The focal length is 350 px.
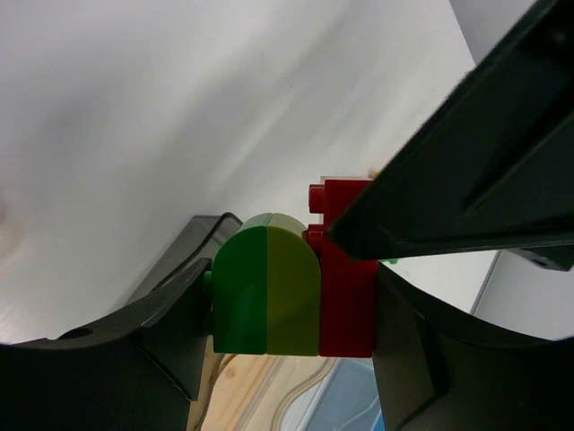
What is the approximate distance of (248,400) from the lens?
0.333 m

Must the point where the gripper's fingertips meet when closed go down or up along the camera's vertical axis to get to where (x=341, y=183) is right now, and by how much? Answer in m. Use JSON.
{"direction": "up", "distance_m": 0.033}

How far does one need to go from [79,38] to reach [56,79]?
34mm

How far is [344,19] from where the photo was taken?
0.382 meters

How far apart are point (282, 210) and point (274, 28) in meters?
0.173

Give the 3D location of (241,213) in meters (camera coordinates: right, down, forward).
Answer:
(-0.047, -0.006, 0.321)

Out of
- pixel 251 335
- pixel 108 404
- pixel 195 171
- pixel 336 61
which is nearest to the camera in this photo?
pixel 108 404

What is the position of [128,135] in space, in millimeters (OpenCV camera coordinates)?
(-123, -63, 262)

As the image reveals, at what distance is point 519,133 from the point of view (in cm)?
8.6

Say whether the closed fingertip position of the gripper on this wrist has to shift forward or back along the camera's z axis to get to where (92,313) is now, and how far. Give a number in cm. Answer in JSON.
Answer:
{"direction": "forward", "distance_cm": 10.5}

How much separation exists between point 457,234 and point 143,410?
0.086m

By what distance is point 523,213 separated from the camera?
88 mm

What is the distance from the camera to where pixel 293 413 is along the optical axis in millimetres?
366

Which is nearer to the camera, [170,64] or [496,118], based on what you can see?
[496,118]

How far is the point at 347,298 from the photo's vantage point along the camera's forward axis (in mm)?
117

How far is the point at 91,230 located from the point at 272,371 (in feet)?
0.692

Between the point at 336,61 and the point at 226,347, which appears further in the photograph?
the point at 336,61

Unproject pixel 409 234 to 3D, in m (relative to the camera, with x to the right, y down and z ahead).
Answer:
(0.030, 0.004, 0.092)

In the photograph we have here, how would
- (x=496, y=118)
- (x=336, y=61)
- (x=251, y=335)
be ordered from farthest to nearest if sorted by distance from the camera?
(x=336, y=61) > (x=251, y=335) > (x=496, y=118)

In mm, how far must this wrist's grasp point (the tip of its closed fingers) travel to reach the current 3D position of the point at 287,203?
204

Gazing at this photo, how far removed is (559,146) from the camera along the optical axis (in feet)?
0.277

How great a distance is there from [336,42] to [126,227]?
28.4 cm

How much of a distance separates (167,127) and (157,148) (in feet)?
0.061

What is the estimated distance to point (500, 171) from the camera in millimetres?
88

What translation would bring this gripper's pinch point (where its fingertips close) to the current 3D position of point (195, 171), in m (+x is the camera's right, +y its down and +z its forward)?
(-0.078, -0.061, 0.145)

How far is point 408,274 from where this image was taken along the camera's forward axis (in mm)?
468

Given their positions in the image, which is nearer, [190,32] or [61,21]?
[61,21]
